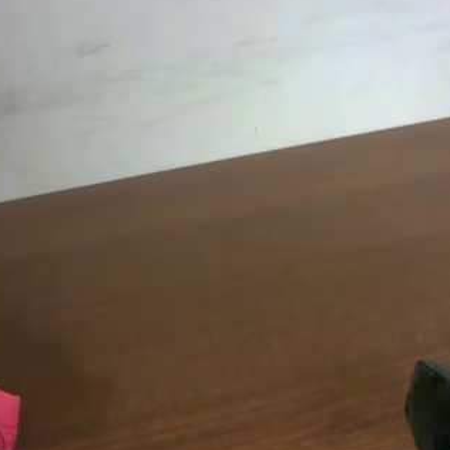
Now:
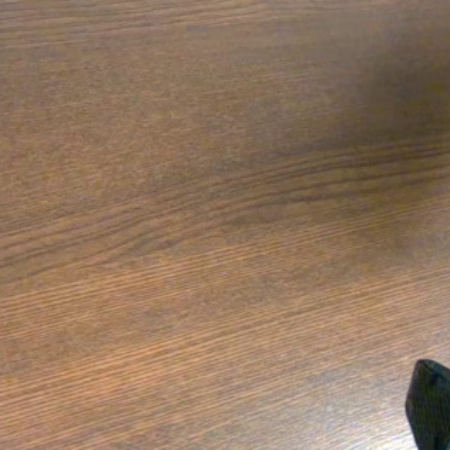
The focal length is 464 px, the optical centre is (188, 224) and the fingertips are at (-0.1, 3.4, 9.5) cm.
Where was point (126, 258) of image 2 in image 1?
[323, 436]
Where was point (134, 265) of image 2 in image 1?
[333, 444]
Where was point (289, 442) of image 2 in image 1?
out of view
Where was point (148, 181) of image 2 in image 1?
[338, 365]
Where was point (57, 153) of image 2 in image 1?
[249, 345]
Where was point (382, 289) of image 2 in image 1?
out of view
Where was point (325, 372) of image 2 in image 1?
out of view
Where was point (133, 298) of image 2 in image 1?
out of view
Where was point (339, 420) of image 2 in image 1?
out of view
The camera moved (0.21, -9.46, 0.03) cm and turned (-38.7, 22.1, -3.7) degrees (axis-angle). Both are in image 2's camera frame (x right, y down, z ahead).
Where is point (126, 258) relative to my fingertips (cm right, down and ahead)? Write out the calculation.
In image 1: (323, 436)
Lens distortion: small
Corrected for the turn = (323, 436) rotated by (38.7, -22.1, 3.7) degrees = (128, 104)
Disparity in y = 104 - 258 = -154 px
Pixels from centre = 104 - 224 = -120 px
Depth = (focal length * move down - pixels from centre * move ahead) / disparity = (464 * (-9.46) - (-120) * 0.03) / (-154) = (-4389.44 - (-3.6)) / (-154) = -4385.84 / (-154) = 28.5 cm
Right of the camera = (x - centre x) * depth / focal length = (126 - 188) * 28.5 / 464 = -3.8 cm
Down from the camera = (y - centre y) * depth / focal length = (258 - 224) * 28.5 / 464 = 2.1 cm
Offset = (right, down, depth) - fingertips = (-3.8, 2.1, 28.5) - (-0.1, 3.4, 9.5) = (-3.7, -1.3, 19.0) cm
Would closing now pinch that exact spot? no
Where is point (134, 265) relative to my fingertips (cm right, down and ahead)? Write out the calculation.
In image 1: (333, 444)
Lens distortion: small
Corrected for the turn = (333, 444) rotated by (38.7, -22.1, 3.7) degrees = (136, 111)
Disparity in y = 111 - 265 = -154 px
Pixels from centre = 111 - 224 = -113 px
Depth = (focal length * move down - pixels from centre * move ahead) / disparity = (464 * (-9.46) - (-113) * 0.03) / (-154) = (-4389.44 - (-3.39)) / (-154) = -4386.05 / (-154) = 28.5 cm
Right of the camera = (x - centre x) * depth / focal length = (134 - 188) * 28.5 / 464 = -3.3 cm
Down from the camera = (y - centre y) * depth / focal length = (265 - 224) * 28.5 / 464 = 2.5 cm
Offset = (right, down, depth) - fingertips = (-3.3, 2.5, 28.5) - (-0.1, 3.4, 9.5) = (-3.2, -0.9, 19.0) cm
Would closing now pinch that exact spot? no
